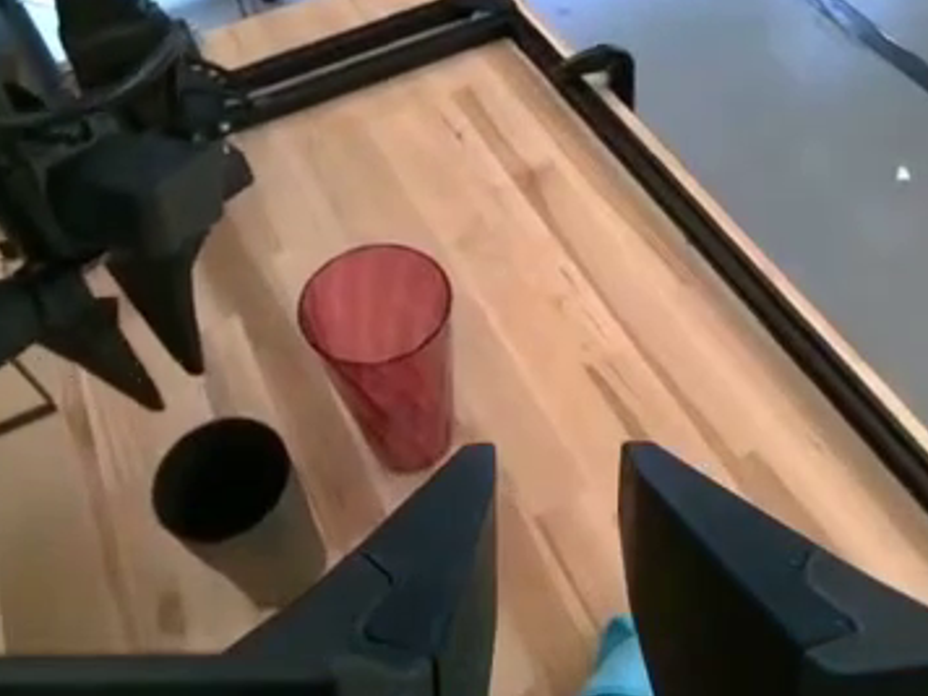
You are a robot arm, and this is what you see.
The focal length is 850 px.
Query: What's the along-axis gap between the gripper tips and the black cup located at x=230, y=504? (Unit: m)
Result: 0.338 meters
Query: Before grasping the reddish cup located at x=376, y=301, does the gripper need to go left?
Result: Yep
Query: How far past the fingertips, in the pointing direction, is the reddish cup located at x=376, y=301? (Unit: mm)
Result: 415 millimeters
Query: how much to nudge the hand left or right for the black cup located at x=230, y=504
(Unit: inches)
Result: 6.4 inches left
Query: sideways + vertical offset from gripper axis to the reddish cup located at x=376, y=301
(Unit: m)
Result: 0.081 meters left; 0.113 meters down
